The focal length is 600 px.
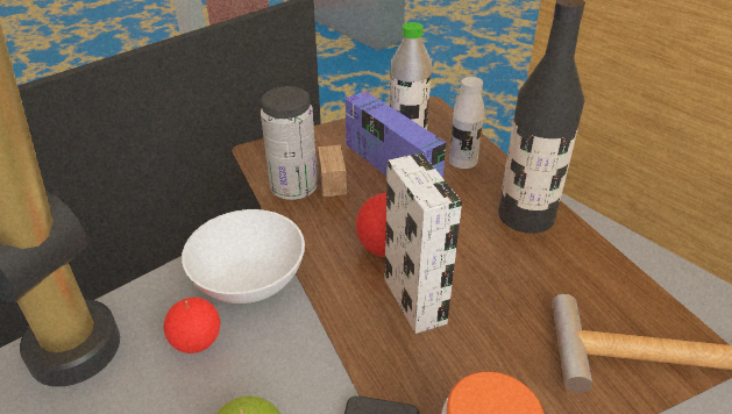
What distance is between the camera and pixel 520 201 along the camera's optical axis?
2.598 feet

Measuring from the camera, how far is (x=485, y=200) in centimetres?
87.2

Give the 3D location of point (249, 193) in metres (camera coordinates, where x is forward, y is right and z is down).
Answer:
(1.308, -0.254, -0.029)

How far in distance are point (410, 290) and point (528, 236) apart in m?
0.23

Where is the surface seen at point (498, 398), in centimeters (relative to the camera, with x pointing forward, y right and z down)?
(50.5, 10.8, 15.6)

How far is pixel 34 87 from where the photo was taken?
89.7cm

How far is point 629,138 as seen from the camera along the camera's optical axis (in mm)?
1066

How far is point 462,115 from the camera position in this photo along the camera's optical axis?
34.49 inches

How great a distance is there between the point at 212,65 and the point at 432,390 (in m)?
0.73

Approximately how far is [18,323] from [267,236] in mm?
611

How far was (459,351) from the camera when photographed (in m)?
0.67

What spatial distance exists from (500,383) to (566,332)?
17.7 centimetres

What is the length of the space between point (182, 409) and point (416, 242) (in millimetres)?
293

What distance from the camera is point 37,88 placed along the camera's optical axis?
2.957ft

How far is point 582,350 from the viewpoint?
64.3 cm

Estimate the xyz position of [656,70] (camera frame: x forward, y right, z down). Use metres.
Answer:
(0.975, 0.460, -0.217)

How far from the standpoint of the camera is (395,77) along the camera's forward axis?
923 millimetres
